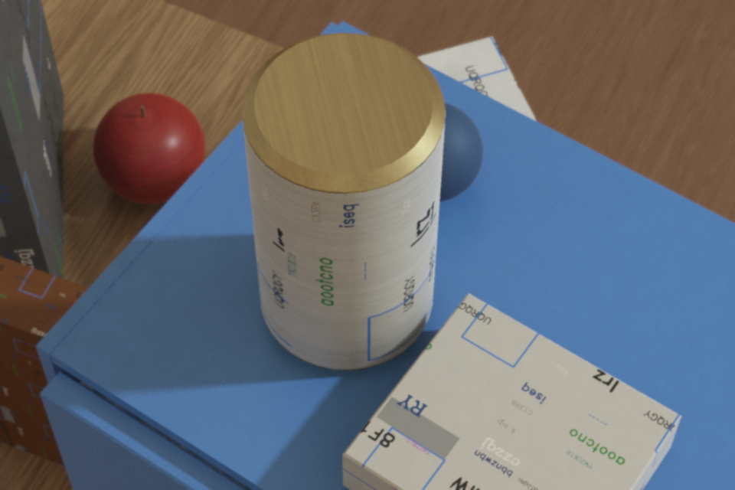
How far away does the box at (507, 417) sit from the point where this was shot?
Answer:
I'd estimate 56.9 cm.
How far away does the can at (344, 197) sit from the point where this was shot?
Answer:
I'd estimate 51.2 cm.
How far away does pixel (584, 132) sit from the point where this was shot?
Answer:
I'd estimate 198.5 cm.
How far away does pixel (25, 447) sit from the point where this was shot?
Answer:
I'd estimate 103.9 cm.
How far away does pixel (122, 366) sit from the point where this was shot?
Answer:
I'd estimate 61.0 cm.
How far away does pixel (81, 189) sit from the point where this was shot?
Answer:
I'd estimate 116.2 cm.
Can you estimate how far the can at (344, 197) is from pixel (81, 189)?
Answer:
I'd say 68.0 cm.
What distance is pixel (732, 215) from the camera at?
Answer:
191.7 cm, roughly.
